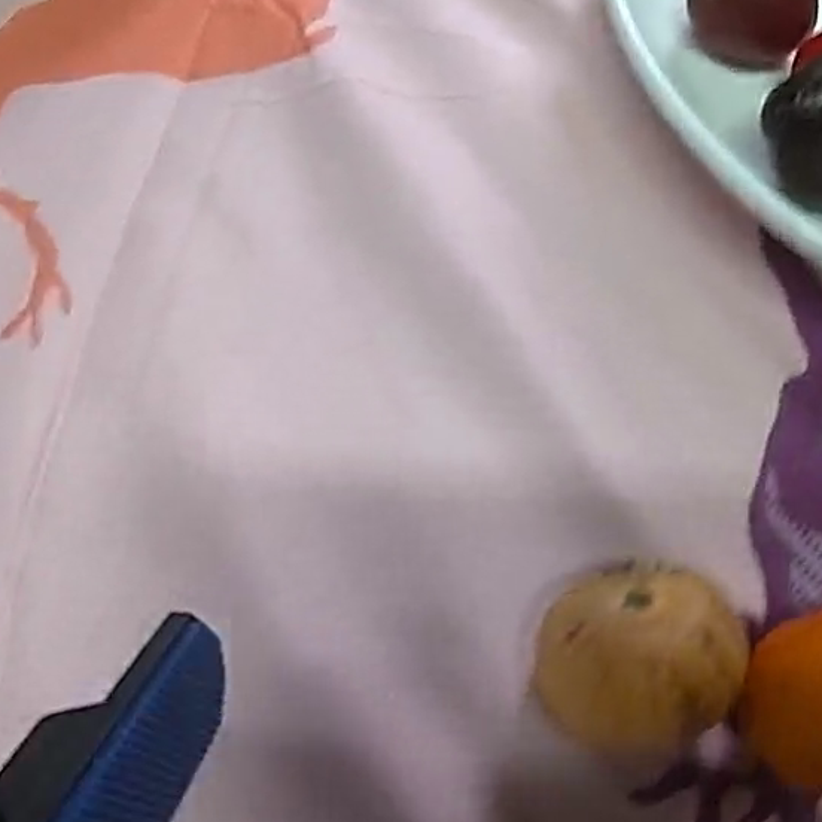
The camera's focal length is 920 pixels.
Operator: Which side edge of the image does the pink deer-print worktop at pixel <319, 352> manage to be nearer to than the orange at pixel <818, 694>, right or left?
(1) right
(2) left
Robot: (2)
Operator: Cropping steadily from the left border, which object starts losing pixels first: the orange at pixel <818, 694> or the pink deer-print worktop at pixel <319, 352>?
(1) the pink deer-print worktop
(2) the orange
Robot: (1)
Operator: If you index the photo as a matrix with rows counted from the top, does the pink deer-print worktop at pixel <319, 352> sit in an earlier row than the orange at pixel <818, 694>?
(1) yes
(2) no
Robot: (1)
